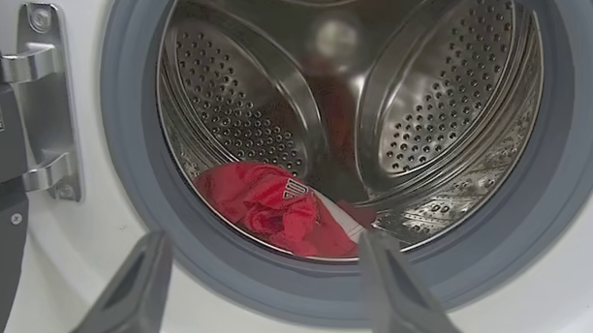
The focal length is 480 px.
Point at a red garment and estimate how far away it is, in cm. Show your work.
Location: (266, 202)
Edge pixels: (262, 239), (298, 180)
Span in pixels = √((298 − 262)² + (239 − 180)²) = 69 px
Physical span ≈ 7.1 cm
Depth = focal length × physical span ÷ span in pixels = 480 × 7.1 ÷ 69 = 49.4 cm
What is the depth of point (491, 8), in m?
0.616
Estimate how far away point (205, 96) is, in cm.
72.2
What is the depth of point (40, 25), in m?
0.309
